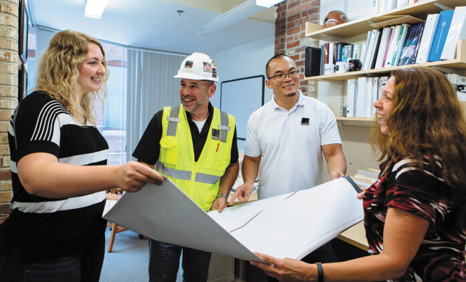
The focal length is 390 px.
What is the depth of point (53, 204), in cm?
119.8
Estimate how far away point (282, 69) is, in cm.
195.3
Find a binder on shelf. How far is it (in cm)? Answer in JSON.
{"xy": [440, 35], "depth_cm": 194.9}
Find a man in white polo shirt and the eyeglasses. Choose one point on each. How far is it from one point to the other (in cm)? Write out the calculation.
Man in white polo shirt: pixel (289, 138), depth ≈ 188.4 cm
Eyeglasses: pixel (284, 75), depth ≈ 194.9 cm
Difference across the image ≈ 31.7 cm
Depth difference = 194.9 - 188.4 = 6.5 cm
Straight-line distance = √(difference across the image² + depth difference²) = √(31.7² + 6.5²) = 32.4 cm
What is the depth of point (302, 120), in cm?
190.4
